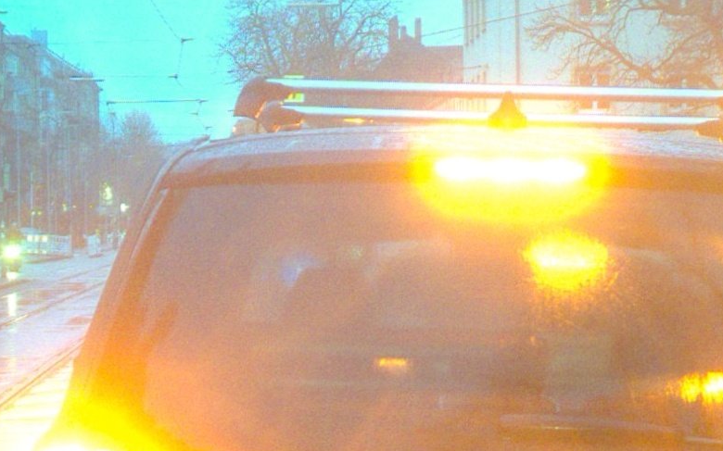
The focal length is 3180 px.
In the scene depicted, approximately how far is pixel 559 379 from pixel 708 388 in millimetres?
245

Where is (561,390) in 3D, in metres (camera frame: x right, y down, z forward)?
(0.33, 0.27, 5.17)

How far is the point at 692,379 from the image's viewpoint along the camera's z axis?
5.25 metres

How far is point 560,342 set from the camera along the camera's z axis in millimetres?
5178

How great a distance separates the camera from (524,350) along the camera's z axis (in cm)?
523

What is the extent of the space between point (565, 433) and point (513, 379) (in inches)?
4.9

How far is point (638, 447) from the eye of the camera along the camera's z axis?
5.17 meters

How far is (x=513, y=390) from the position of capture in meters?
5.21

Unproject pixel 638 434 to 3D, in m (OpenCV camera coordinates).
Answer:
(0.45, 0.34, 5.19)

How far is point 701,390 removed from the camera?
5180mm

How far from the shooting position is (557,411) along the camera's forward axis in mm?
5226

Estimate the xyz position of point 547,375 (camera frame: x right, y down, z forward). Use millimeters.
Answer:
(303, 245, 5184)

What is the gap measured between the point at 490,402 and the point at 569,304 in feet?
0.68

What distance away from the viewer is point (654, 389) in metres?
5.16

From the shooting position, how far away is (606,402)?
527cm
